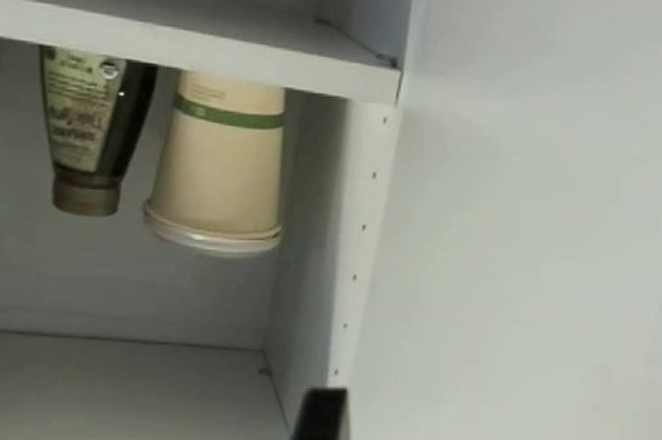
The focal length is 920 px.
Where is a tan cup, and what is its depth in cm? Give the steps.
Location: (214, 191)
Edge pixels: (162, 155), (279, 176)
Span in the image = sqrt((279 - 162)^2 + (176 - 155)^2) = 119 px
True span: about 7.2 cm
Depth = focal length * true span / span in the image = 920 * 7.2 / 119 = 55.7 cm
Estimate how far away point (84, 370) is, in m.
0.699
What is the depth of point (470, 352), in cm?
36.9
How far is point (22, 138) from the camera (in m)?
0.670
